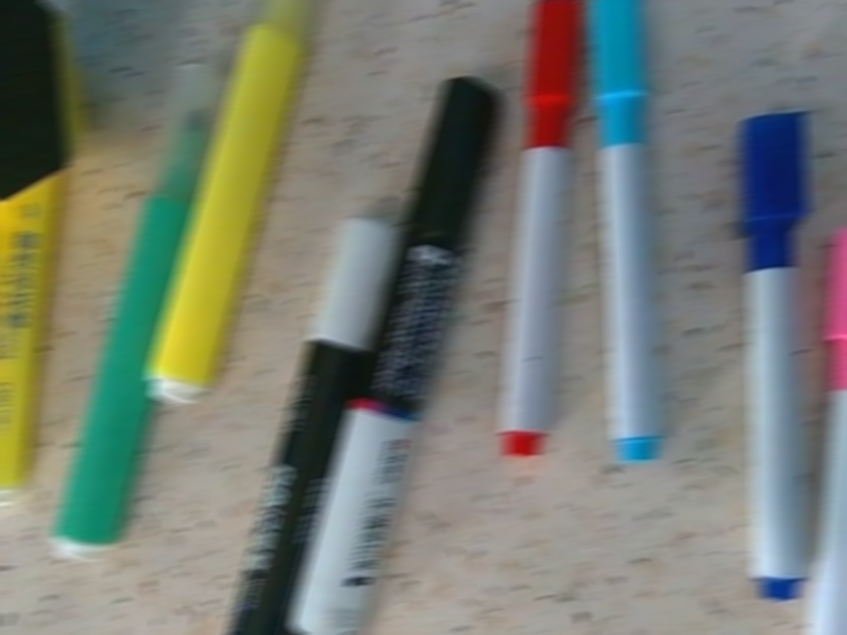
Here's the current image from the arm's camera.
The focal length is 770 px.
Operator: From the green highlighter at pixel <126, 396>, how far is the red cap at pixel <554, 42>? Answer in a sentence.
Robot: Going straight from the green highlighter at pixel <126, 396> to the red cap at pixel <554, 42> covers 13.8 centimetres.
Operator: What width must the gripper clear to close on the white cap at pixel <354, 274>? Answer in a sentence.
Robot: The white cap at pixel <354, 274> has a width of 1.4 centimetres.
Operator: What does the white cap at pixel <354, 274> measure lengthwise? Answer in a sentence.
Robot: At its longest, the white cap at pixel <354, 274> measures roughly 3.1 centimetres.
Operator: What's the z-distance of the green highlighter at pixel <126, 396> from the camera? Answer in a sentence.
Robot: From where the picture was taken, the green highlighter at pixel <126, 396> is about 20.3 centimetres away.
